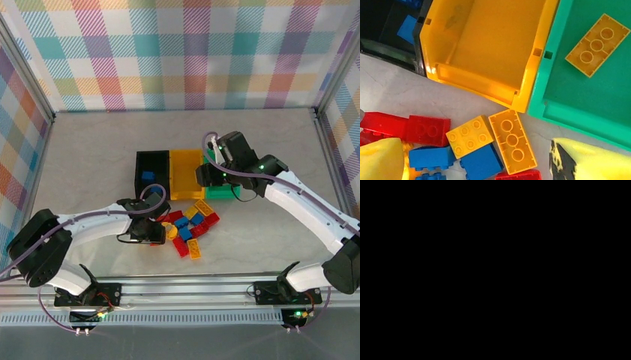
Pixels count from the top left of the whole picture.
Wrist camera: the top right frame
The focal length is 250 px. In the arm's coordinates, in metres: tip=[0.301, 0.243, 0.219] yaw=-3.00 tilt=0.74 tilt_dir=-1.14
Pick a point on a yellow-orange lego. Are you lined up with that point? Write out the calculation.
Yellow-orange lego: at (598, 44)
Where the gripper would land if it went straight down: (519, 129)
Offset right in the picture ≈ 0.088 m
Offset up in the picture ≈ 0.085 m
Picture right, in the arm's axes = (cos(yaw), sin(yaw)) = (cos(-3.00), sin(-3.00)) = (-0.990, -0.141)
Picture up, in the arm's axes = (-sin(yaw), cos(yaw)) = (0.141, -0.990)
Move = offset right * picture right + offset up * picture up = 0.088 * (-0.990, -0.141) + 0.085 * (0.141, -0.990) = (-0.075, -0.097) m
New position = tip + move = (0.301, 0.243) + (-0.075, -0.097) = (0.226, 0.146) m
Distance to move = sqrt((-0.075)^2 + (-0.097)^2) = 0.123 m
Lined up (within 0.02 m)? 0.123 >= 0.02, so no
